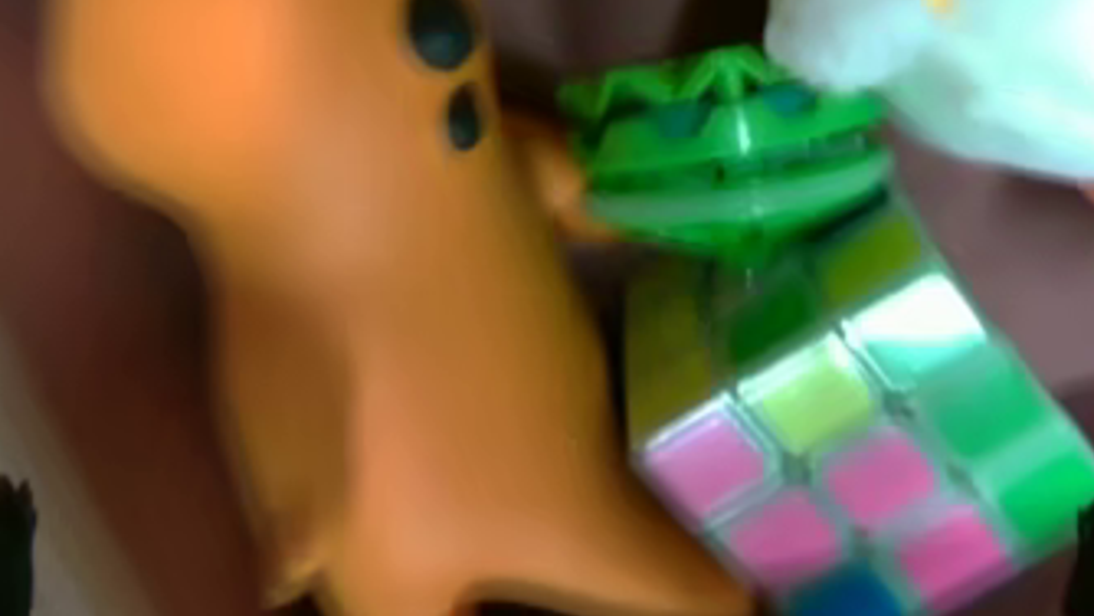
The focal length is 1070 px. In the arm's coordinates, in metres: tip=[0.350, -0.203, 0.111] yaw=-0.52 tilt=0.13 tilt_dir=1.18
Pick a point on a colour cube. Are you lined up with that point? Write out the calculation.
Colour cube: at (863, 447)
Going straight down, the gripper lands at: (562, 208)
Offset right in the picture ≈ 0.047 m
Offset up in the picture ≈ -0.032 m
Picture right, in the arm's axes = (cos(yaw), sin(yaw)) = (cos(-0.52), sin(-0.52)) = (0.868, -0.497)
Picture up, in the arm's axes = (-sin(yaw), cos(yaw)) = (0.497, 0.868)
Move = offset right × picture right + offset up × picture up = 0.047 × (0.868, -0.497) + (-0.032) × (0.497, 0.868) = (0.025, -0.051) m
Goal = tip + move = (0.350, -0.203) + (0.025, -0.051) = (0.375, -0.254) m
Length of the move = √(0.025² + (-0.051)²) = 0.057 m
Lined up (within 0.02 m)? 0.057 ≥ 0.02, so no
